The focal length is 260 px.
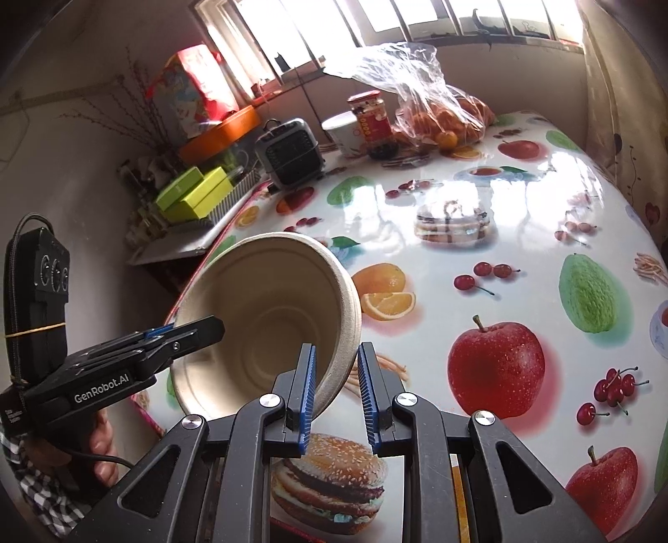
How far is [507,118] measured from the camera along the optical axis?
15.70 inches

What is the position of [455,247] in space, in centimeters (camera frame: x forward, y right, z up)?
(25.4, 13.1, 4.0)

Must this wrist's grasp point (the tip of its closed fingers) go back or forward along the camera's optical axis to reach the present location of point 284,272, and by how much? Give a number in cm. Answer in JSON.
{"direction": "forward", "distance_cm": 4.7}

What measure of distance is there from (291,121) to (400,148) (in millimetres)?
226

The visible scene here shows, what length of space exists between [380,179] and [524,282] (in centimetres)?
29.2

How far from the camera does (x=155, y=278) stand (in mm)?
1042

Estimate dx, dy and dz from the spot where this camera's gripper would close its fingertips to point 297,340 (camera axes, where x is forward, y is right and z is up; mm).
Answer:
(48, -26, -3)

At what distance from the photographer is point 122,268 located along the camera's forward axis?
88.8 cm

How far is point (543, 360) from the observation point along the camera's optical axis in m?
0.14

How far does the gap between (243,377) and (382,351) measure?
0.383 ft

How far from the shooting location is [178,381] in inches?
5.40

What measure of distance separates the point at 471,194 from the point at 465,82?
1.430 feet

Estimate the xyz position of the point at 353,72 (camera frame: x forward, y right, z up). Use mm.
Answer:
(404, 43, 443)

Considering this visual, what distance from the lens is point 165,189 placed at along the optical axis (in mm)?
626

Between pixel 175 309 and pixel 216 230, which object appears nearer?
pixel 175 309

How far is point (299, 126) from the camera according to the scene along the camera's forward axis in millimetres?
434

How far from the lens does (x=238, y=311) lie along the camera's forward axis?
186mm

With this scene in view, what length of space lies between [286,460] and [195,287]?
159 mm

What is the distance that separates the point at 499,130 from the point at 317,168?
0.41 meters

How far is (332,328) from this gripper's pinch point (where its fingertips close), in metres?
0.03

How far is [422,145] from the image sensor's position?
410 millimetres

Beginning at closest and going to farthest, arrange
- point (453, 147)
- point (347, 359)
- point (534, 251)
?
point (347, 359) < point (534, 251) < point (453, 147)

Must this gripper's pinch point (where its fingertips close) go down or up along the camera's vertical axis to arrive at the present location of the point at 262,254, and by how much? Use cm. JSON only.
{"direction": "up", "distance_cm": 5.8}

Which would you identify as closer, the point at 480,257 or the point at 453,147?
the point at 480,257

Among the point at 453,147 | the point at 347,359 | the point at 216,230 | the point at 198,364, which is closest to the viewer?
the point at 347,359

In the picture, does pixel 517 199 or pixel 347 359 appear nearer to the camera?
pixel 347 359

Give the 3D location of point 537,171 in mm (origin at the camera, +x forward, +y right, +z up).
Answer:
(269, 307, 169)
